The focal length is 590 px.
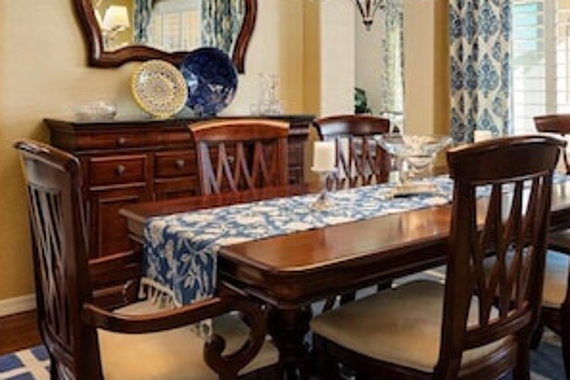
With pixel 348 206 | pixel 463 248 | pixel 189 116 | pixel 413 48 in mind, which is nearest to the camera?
pixel 463 248

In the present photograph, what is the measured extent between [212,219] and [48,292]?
52 cm

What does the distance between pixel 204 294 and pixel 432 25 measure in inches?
154

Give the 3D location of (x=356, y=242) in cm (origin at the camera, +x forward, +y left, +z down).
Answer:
(164, -20, 14)

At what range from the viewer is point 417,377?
160 centimetres

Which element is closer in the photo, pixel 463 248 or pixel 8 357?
pixel 463 248

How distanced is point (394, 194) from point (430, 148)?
23cm

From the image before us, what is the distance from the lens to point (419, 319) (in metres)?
1.80

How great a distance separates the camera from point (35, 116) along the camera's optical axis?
10.8ft

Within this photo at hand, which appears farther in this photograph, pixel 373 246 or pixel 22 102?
pixel 22 102

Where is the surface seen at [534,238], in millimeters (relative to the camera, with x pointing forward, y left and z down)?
(1633, -706, 134)

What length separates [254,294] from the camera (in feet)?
5.12

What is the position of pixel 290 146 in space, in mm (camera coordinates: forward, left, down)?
(3785, -46, -290)

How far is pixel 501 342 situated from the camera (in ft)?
5.57

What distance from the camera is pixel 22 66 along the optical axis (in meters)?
3.20

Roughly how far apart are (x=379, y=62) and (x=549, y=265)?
16.7 ft

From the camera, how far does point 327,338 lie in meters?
1.80

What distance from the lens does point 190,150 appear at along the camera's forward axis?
3373 millimetres

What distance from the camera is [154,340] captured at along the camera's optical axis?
1.71 meters

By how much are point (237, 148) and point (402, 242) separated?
1169mm

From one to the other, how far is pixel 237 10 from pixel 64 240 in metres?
2.88

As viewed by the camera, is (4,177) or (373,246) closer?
(373,246)

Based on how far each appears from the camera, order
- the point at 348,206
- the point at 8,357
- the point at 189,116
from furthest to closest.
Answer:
the point at 189,116
the point at 8,357
the point at 348,206
